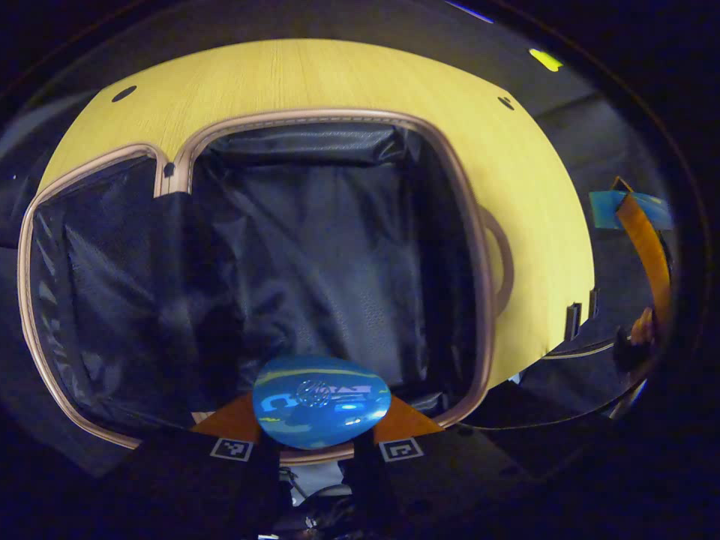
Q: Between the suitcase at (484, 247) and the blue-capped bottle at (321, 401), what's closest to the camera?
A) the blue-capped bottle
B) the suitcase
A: A) the blue-capped bottle
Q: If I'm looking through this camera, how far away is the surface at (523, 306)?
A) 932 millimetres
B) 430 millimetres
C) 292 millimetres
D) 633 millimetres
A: C) 292 millimetres
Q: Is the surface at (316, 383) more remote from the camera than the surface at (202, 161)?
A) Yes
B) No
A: B) No
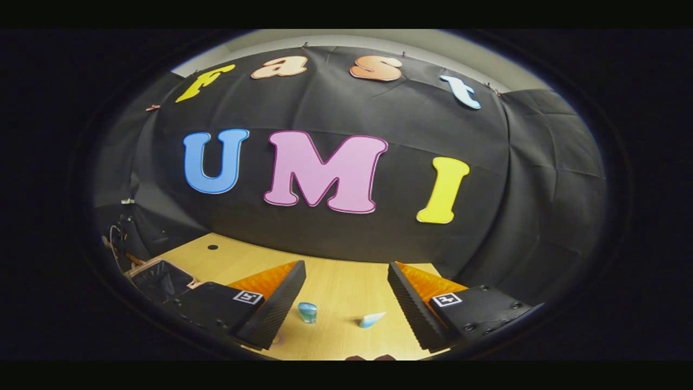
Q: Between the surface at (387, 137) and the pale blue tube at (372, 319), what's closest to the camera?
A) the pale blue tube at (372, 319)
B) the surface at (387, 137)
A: A) the pale blue tube at (372, 319)
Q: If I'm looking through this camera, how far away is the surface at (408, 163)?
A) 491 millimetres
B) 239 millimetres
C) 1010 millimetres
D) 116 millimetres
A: A) 491 millimetres
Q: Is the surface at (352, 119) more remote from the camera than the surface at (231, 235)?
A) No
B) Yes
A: A) No
